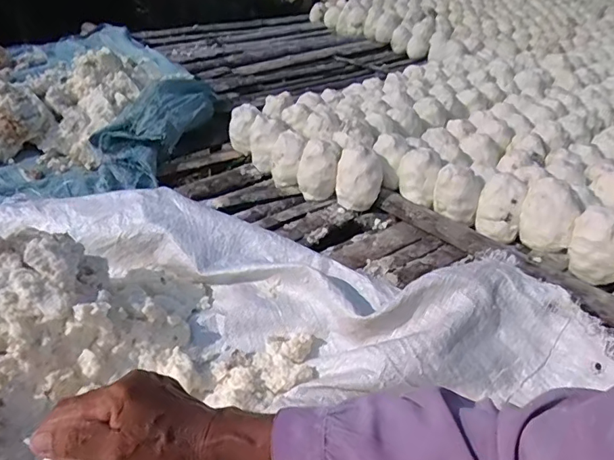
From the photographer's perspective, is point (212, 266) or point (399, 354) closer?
point (399, 354)

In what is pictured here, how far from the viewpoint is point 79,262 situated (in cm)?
61.9

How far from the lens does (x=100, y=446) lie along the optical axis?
347 mm

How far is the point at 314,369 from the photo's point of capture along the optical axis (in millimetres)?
613

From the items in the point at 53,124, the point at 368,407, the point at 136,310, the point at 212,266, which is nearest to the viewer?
the point at 368,407

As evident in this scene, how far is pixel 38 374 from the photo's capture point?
56.4 cm

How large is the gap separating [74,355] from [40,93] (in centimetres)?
69.5

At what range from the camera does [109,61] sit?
1.11 m

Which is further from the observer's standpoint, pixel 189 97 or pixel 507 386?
pixel 189 97

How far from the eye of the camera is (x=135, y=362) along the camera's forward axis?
0.61 m

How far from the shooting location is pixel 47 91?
105.3 cm

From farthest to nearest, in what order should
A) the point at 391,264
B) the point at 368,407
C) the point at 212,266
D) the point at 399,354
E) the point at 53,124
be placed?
1. the point at 53,124
2. the point at 391,264
3. the point at 212,266
4. the point at 399,354
5. the point at 368,407

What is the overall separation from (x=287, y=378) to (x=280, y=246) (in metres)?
0.21

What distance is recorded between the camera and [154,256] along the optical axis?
2.441 feet

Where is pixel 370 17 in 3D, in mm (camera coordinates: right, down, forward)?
(220, -732, 1696)

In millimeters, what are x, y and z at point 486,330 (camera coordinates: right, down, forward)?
(215, 120, 590)

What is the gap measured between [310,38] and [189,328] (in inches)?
54.52

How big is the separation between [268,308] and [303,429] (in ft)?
1.03

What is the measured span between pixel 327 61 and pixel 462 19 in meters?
0.49

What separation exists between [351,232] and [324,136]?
207 mm

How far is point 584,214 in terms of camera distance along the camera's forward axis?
0.73 metres

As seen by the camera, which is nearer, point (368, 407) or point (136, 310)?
point (368, 407)

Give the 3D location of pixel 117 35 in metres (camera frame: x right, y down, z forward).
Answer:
(-0.579, -0.594, 1.506)
